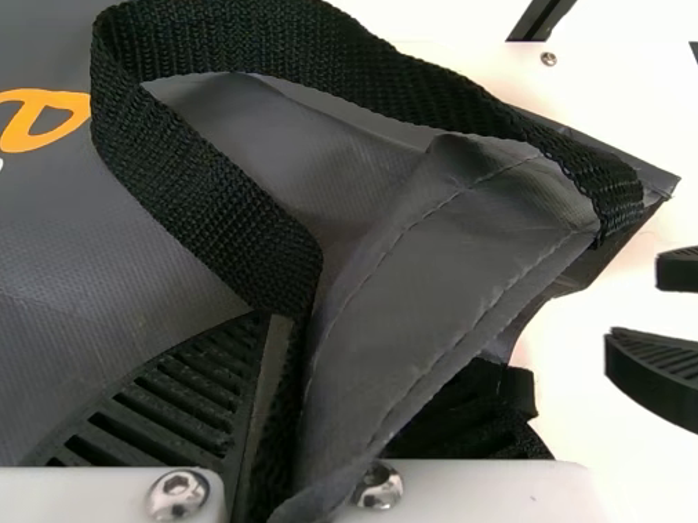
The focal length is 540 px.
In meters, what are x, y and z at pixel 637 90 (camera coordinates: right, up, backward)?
(0.252, 0.149, -0.472)

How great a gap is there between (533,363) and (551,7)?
0.288 meters

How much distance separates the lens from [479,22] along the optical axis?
0.441 metres

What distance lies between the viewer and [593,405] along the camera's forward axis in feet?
1.202

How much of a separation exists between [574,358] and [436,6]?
28.1 cm

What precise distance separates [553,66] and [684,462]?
1.065ft

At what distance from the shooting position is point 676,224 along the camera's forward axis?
432 mm

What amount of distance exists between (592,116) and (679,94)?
0.324 feet

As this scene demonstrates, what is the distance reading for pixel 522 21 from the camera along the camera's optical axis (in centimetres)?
44.9

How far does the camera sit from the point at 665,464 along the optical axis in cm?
36.0

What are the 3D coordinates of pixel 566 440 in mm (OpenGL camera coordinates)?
(145, -119, -354)

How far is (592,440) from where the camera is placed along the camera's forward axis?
35.7 cm

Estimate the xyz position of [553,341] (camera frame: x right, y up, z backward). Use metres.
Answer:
(0.144, -0.056, -0.377)

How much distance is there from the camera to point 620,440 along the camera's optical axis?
14.19 inches

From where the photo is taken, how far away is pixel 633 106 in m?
0.464

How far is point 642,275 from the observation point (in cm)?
40.9
